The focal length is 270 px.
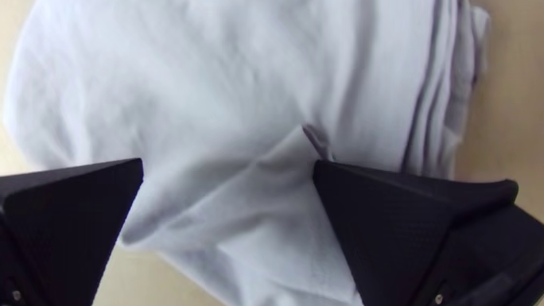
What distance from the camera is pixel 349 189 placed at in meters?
0.09

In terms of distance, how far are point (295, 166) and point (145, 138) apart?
80mm

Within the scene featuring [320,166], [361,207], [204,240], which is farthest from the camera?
[204,240]

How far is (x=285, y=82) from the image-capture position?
0.413ft

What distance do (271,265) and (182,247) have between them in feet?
0.16

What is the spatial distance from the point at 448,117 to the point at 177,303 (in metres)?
0.19

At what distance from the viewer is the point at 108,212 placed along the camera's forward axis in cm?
7.7

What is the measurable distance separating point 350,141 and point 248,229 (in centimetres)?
6.2

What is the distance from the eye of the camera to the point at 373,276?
77 mm

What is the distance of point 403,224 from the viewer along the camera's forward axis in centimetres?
6.3

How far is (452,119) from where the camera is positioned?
0.409 feet

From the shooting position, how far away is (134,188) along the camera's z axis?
0.10 metres

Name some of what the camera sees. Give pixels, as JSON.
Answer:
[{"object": "t-shirt", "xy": [231, 52]}]

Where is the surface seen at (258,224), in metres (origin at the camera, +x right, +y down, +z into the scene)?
(-0.005, 0.032, 0.120)

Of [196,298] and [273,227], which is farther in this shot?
[196,298]

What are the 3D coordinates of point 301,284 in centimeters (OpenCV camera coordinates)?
(1.7, 6.8, 12.7)

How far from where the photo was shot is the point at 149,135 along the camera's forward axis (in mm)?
136
